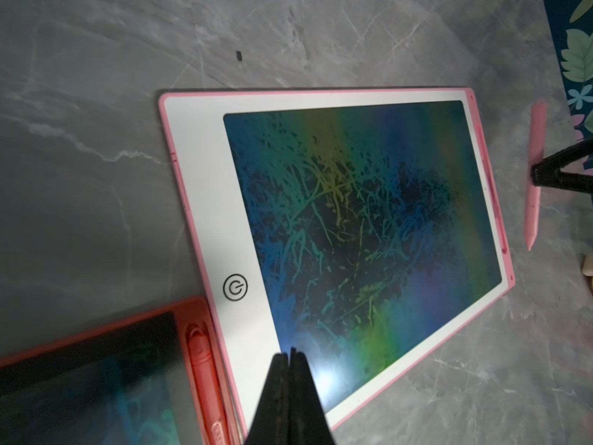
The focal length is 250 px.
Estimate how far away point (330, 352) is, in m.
0.150
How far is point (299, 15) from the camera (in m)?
0.164
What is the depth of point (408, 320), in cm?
18.0
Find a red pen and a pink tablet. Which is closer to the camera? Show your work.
Red pen: at (198, 340), depth ≈ 11.8 cm
Pink tablet: at (339, 190), depth ≈ 16.3 cm
Depths: 11.8 < 16.3
Closer: red pen
